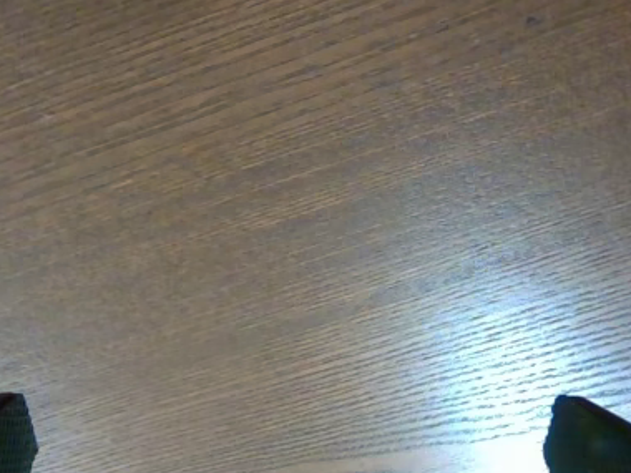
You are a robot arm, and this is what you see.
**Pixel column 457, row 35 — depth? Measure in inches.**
8in

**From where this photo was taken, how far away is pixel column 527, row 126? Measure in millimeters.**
208mm

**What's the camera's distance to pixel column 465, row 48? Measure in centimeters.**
20cm

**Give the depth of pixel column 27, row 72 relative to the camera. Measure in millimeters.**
189mm

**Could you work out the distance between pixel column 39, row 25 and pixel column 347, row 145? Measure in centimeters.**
12cm

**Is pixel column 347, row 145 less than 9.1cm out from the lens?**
no

